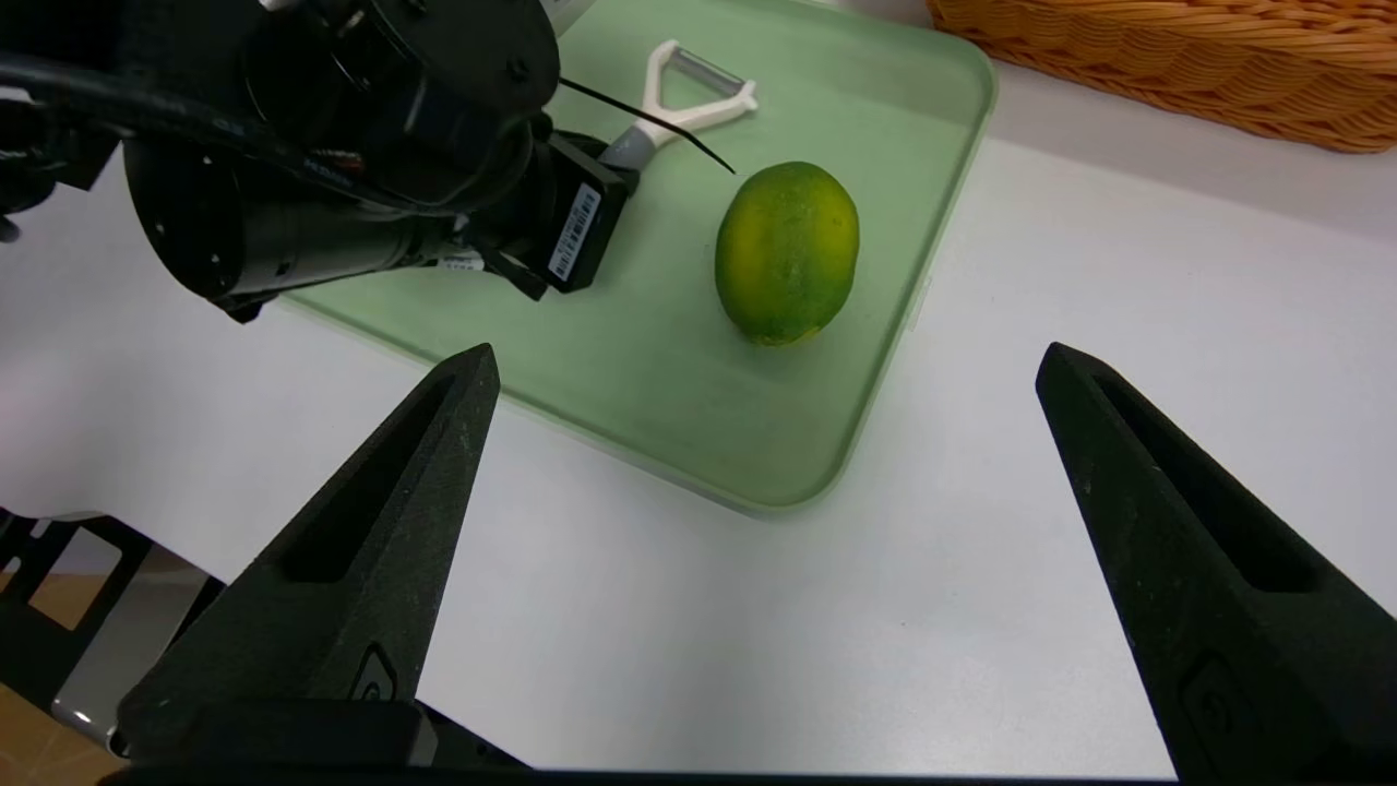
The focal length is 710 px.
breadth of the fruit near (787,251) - 6 cm
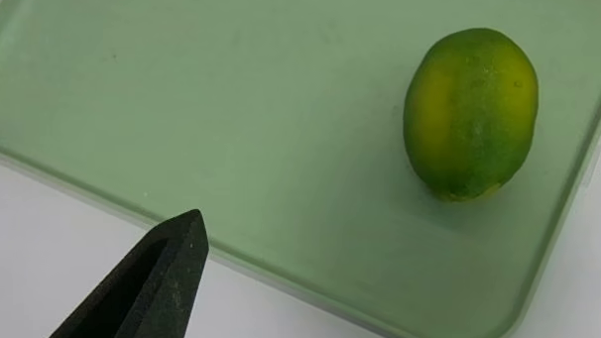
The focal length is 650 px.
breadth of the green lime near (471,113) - 6 cm
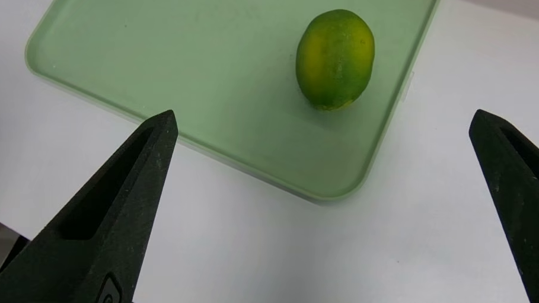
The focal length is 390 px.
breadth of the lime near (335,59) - 6 cm
